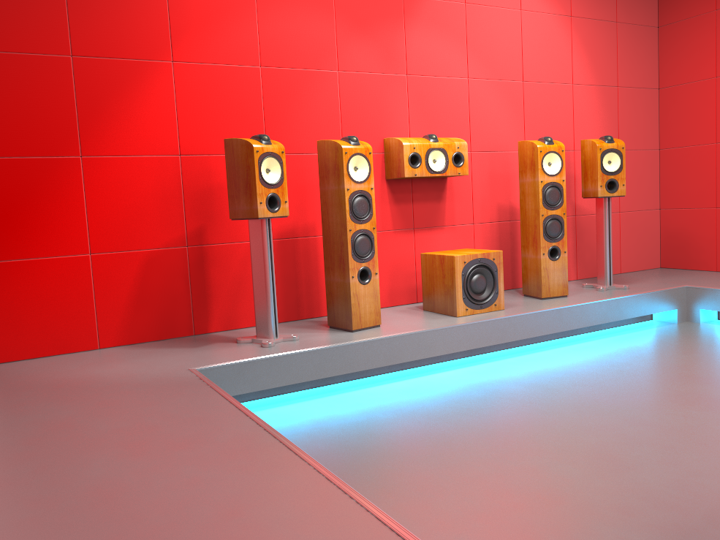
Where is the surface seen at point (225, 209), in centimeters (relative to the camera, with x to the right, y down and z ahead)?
(-76, -34, 368)

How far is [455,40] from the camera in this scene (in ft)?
14.3

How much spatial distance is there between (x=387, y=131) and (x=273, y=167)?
116 cm

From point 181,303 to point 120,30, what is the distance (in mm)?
1469

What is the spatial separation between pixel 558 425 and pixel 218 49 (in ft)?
8.64

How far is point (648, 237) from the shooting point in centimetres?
544

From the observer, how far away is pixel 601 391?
3039mm

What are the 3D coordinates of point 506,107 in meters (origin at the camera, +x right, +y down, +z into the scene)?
(1.05, -1.16, 4.62)

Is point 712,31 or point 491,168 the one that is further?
point 712,31

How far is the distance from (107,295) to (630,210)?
4067 mm

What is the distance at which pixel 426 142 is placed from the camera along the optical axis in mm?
4046

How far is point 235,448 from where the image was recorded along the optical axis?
6.18 ft

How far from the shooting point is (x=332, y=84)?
3.95 m

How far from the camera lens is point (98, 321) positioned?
11.1 feet

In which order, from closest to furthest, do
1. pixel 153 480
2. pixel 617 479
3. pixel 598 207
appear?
pixel 153 480
pixel 617 479
pixel 598 207

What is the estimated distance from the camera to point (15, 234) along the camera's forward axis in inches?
125

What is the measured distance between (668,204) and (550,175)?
1.85 meters

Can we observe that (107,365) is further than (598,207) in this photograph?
No

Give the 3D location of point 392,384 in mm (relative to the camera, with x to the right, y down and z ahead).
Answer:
(166, 591, 3340)

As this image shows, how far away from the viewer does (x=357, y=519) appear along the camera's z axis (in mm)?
1421

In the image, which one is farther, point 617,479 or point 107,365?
point 107,365

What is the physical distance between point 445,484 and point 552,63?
12.0 feet

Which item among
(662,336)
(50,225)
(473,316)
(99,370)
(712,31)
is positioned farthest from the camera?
(712,31)
